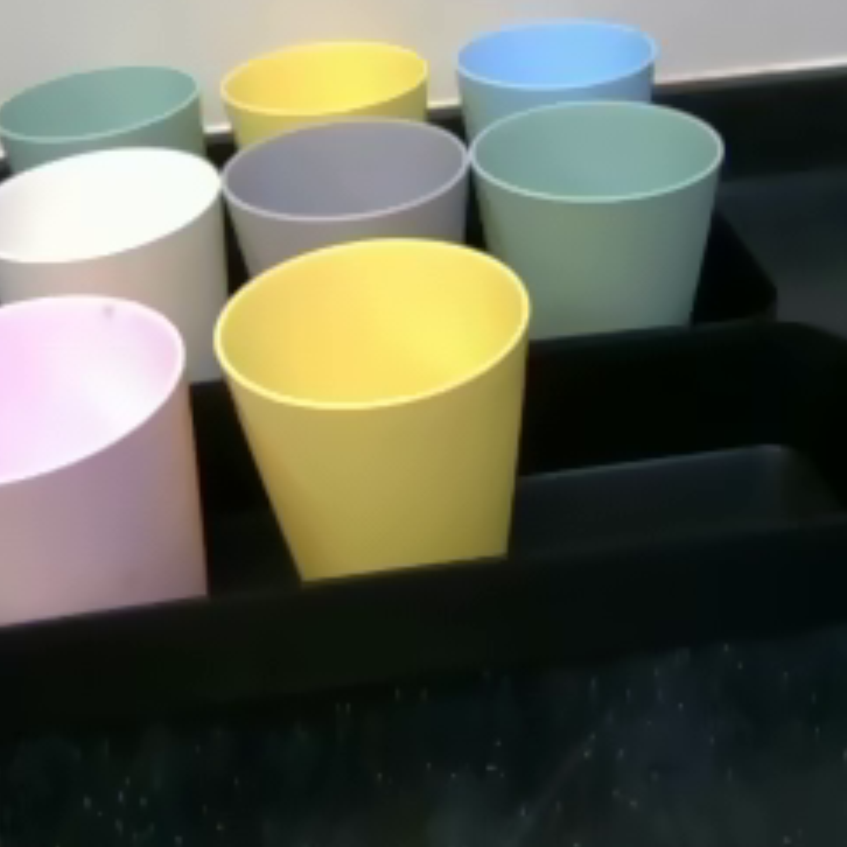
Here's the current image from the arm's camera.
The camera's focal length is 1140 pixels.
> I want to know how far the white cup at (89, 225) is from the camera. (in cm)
About 37.6 centimeters.
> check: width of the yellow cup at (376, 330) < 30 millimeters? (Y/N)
N.
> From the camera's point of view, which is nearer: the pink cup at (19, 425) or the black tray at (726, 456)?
The pink cup.
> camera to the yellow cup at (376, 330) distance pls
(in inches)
About 12.2 inches.
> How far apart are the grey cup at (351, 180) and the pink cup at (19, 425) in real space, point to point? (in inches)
About 5.6 inches.
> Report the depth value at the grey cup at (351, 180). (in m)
About 0.383 meters.
